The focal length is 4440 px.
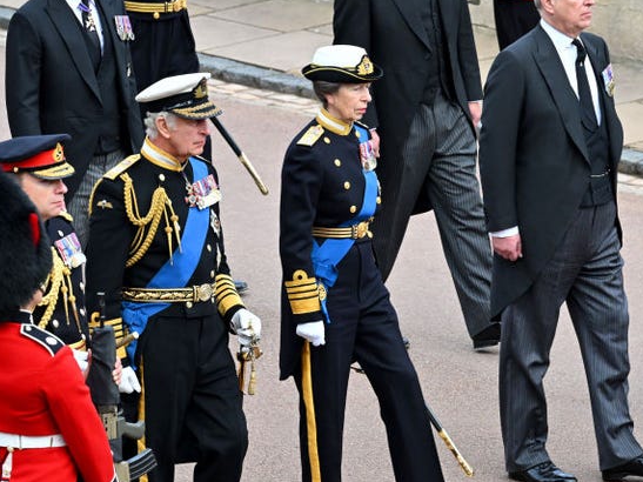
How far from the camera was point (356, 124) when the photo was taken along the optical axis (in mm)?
16735

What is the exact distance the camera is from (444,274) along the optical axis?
76.5 ft

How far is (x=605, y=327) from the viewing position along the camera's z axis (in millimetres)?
17859

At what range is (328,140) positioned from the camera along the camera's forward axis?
16219 mm

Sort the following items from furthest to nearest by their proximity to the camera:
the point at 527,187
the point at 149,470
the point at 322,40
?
the point at 322,40
the point at 527,187
the point at 149,470

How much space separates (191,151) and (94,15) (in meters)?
4.41

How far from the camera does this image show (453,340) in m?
21.3

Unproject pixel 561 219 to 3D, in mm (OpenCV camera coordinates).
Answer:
(952, -86, 17625)

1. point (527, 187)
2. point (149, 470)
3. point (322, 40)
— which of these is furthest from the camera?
point (322, 40)

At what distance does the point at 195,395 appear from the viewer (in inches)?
599

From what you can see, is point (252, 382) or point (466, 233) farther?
point (466, 233)

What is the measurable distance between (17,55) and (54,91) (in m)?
0.27

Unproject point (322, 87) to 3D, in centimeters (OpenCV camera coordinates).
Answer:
(0, -56, 1628)

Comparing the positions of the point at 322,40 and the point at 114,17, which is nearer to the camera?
the point at 114,17

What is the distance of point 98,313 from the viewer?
1481cm

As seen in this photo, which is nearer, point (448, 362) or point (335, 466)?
point (335, 466)

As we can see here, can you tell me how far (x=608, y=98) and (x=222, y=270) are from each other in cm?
285

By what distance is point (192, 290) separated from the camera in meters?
15.1

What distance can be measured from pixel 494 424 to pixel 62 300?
208 inches

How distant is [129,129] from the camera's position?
1974 cm

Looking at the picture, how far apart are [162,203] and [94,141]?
455cm

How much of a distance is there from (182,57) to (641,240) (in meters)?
2.94

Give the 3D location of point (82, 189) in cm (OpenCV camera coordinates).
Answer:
(-106, -23, 1966)
